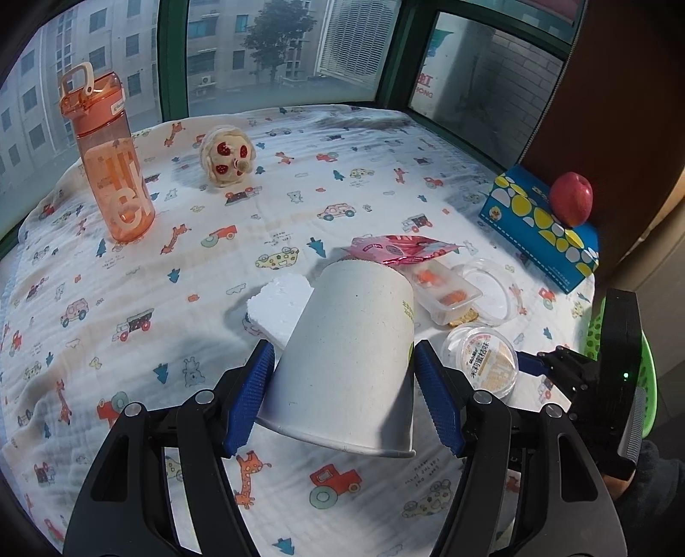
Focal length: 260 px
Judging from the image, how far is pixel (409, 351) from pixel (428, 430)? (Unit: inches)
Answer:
5.5
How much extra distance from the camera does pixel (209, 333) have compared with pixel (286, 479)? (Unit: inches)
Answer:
2.5
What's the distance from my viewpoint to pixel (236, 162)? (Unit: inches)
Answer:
12.3
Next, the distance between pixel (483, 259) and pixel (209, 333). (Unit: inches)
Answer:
14.0
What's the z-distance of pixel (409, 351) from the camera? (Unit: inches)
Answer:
4.4
